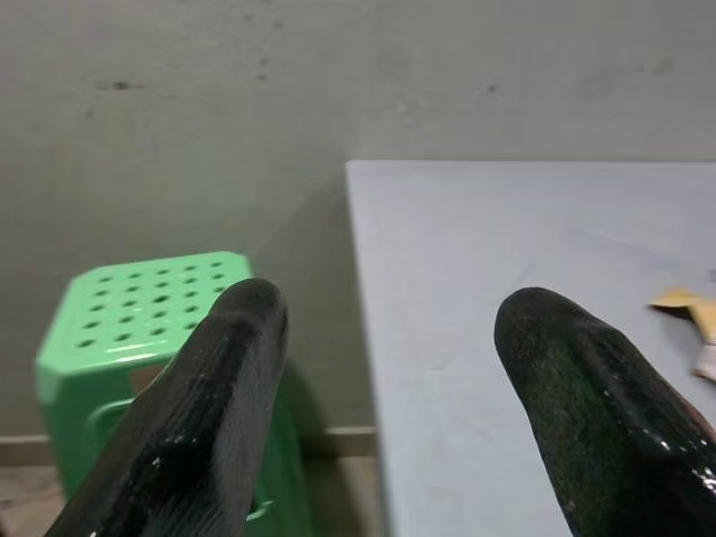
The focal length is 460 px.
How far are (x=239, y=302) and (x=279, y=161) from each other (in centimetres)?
74.1

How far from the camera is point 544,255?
43.8 cm

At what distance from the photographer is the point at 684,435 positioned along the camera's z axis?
58 mm

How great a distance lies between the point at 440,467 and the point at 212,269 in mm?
572

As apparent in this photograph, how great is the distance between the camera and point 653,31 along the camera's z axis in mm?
817

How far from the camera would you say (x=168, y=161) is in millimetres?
776

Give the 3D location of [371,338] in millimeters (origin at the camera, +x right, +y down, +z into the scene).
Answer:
(5, 48, 308)

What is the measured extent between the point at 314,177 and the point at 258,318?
74.8cm

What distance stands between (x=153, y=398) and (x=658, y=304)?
1.249 ft

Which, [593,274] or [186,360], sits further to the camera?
[593,274]

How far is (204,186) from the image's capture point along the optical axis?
79.5 cm

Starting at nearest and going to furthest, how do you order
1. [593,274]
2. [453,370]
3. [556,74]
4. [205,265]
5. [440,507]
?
1. [440,507]
2. [453,370]
3. [593,274]
4. [205,265]
5. [556,74]

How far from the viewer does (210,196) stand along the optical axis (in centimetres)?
80.2

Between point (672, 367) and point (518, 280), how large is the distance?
0.437 ft

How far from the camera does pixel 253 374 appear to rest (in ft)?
0.239

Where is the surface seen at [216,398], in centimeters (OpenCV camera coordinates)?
(-2.0, 1.8, 6.1)

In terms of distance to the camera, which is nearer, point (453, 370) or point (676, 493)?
point (676, 493)

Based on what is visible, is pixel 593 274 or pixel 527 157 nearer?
pixel 593 274

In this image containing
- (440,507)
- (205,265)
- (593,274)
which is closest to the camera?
(440,507)

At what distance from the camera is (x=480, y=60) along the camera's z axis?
2.557ft

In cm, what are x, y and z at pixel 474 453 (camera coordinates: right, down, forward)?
(5.5, 9.2, 22.3)

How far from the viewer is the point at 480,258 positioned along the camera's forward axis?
0.427 metres

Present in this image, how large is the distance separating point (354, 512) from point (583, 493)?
97.2cm
